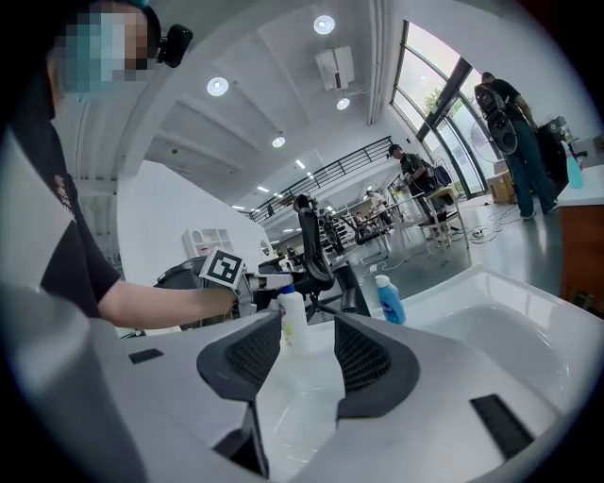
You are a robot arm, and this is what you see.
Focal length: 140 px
Is the bottle at (292,320) more distant from the camera than 60 cm? Write absent for anything that's not in the picture. Answer: no
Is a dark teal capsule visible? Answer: no
How much larger is the depth of the point at (345,127) than that of the point at (344,299) (cm)? Tell me briefly. Answer: Something like 509 cm.
How far is the point at (219,204) from the point at (209,311) (cm)? Tell me briefly. Answer: My estimate is 398 cm.
